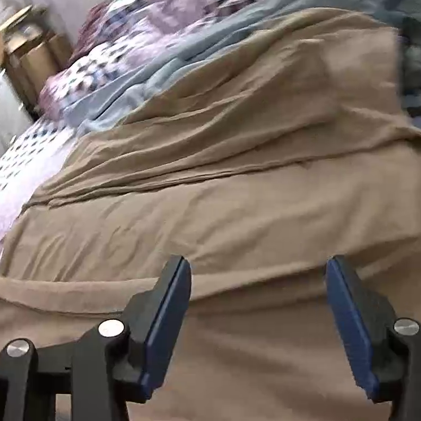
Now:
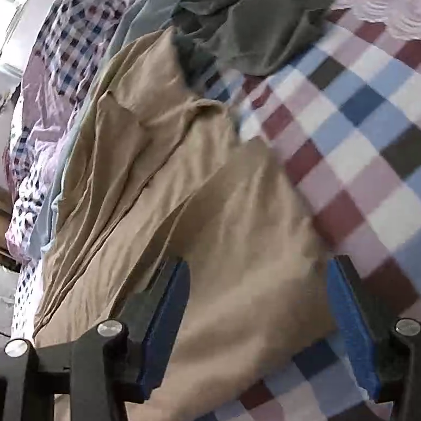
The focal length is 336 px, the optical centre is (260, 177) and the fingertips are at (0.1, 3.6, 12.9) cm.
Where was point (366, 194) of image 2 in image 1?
out of view
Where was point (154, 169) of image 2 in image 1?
[320, 155]
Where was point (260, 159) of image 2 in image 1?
out of view
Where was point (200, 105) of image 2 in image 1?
out of view
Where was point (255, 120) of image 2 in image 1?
out of view
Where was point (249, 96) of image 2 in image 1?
out of view
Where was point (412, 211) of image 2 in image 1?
out of view
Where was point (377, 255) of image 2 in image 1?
out of view
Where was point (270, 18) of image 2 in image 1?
out of view
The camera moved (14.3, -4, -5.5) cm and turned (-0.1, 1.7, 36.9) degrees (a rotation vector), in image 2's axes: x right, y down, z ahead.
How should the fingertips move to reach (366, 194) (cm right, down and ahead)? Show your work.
Same point in image 1: out of view, so can't triangulate
Depth by eye ≈ 16.2 cm
Right of the camera ≈ 5.3 cm
Down from the camera ≈ 0.9 cm
Offset = (right, down, depth) − fingertips = (5.3, 0.9, 16.2) − (0.1, 3.6, 12.9) = (5.2, -2.7, 3.3) cm
Between the fingers? no
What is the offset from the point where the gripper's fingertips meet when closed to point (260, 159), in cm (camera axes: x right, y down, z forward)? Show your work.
Same point in image 1: out of view, so can't triangulate
Depth by eye ≈ 22.4 cm
Right of the camera = (x − centre x) × depth ÷ focal length = (260 − 260) × 22.4 ÷ 336 = 0.0 cm
Down from the camera = (y − centre y) × depth ÷ focal length = (159 − 177) × 22.4 ÷ 336 = -1.2 cm
Offset = (right, down, depth) − fingertips = (0.0, -1.2, 22.4) − (0.1, 3.6, 12.9) = (-0.1, -4.8, 9.5) cm
Between the fingers? no
